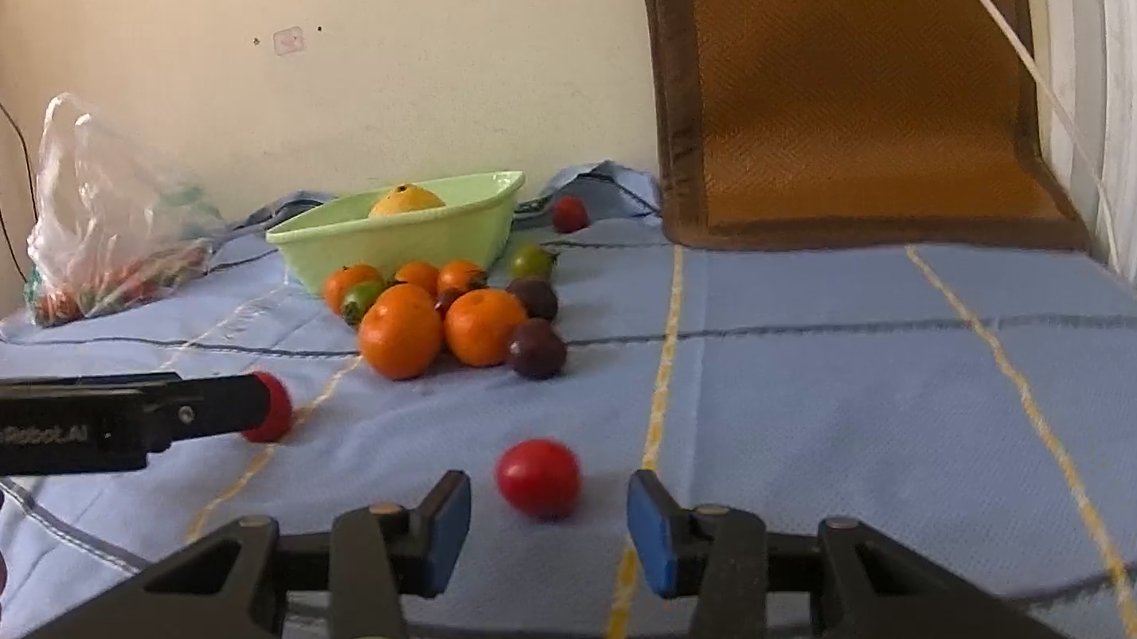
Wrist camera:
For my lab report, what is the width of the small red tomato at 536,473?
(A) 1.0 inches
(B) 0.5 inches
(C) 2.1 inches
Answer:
(A) 1.0 inches
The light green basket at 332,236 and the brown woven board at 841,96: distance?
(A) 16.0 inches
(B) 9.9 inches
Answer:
(A) 16.0 inches
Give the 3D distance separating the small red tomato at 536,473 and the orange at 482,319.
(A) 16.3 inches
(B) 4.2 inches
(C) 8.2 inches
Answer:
(B) 4.2 inches
